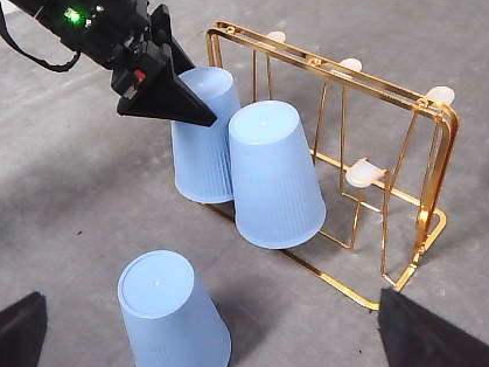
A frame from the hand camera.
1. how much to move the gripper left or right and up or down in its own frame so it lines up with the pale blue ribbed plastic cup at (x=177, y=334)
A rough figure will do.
2 cm to the left / 16 cm down.
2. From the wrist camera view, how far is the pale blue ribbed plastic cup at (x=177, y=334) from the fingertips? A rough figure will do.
26 cm.
